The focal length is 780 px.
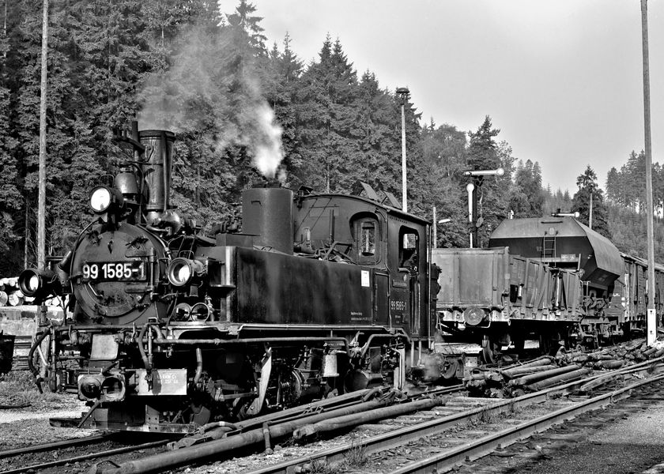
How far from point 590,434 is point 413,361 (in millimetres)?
3734

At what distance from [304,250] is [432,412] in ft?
9.12

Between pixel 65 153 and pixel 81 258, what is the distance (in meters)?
23.9

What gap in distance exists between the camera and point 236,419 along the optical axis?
9.07 metres

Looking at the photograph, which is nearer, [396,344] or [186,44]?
[396,344]

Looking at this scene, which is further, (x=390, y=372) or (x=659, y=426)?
(x=390, y=372)

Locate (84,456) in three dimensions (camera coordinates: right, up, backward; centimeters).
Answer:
(-242, -214, -762)

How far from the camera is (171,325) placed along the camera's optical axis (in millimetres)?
7918

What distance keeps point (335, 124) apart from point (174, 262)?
44.3 meters

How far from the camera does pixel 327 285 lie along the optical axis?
10.1 m

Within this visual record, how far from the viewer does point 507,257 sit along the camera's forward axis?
54.5 feet

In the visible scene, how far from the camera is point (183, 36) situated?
22.9 metres

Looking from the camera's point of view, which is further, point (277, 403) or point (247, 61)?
point (247, 61)

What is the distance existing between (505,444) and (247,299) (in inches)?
127

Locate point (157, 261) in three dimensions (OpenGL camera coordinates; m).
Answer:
(-1.86, -0.27, -8.34)

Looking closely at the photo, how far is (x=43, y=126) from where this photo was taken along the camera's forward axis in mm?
20031

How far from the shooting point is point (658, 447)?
8289 mm

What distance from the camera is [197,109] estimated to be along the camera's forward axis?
2053 centimetres

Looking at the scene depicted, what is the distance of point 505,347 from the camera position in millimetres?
18094

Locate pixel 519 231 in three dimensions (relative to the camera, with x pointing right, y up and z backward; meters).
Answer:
(5.52, 0.17, -22.91)

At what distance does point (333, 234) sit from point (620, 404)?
5.05 meters

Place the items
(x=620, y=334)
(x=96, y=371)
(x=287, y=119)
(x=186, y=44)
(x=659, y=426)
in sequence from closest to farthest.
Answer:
(x=96, y=371) < (x=659, y=426) < (x=186, y=44) < (x=620, y=334) < (x=287, y=119)

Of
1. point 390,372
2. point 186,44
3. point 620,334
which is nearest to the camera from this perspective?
point 390,372
